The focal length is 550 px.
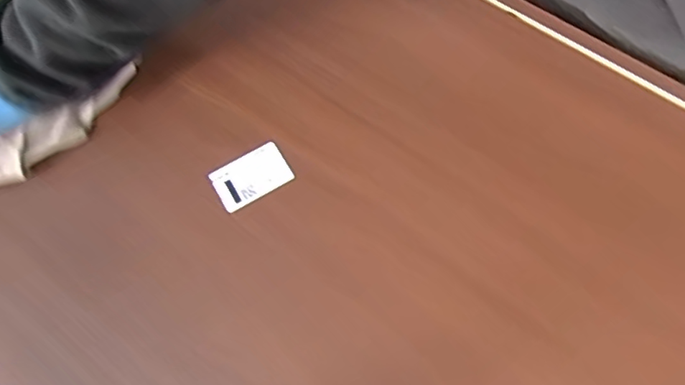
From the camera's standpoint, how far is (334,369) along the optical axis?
40.6 cm

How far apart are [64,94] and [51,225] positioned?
10.6cm

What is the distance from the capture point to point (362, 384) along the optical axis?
402 mm

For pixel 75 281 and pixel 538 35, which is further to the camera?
pixel 538 35

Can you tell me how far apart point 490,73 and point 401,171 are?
12.6 centimetres

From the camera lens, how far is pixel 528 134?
467 mm

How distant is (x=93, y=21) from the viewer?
0.406m

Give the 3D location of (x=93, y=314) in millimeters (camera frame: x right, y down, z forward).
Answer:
(-181, 89, 406)

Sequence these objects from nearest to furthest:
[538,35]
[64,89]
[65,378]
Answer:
[65,378]
[64,89]
[538,35]

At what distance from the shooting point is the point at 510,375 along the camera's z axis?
406 mm

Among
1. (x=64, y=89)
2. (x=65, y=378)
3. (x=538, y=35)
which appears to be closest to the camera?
(x=65, y=378)

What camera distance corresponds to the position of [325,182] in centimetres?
45.9

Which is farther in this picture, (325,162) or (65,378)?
(325,162)

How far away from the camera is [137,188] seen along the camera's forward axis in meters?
0.460

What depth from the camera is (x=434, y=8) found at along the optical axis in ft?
1.725

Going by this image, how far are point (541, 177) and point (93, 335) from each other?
0.367m

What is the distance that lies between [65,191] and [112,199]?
0.135 ft

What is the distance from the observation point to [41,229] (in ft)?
1.450

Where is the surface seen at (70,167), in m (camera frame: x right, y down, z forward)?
(-0.229, -0.021, 0.475)

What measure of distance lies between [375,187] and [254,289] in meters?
0.129

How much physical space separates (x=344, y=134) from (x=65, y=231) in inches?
9.31

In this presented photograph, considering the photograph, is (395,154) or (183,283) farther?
(395,154)

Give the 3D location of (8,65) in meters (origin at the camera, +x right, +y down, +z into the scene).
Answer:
(-0.250, -0.095, 0.425)
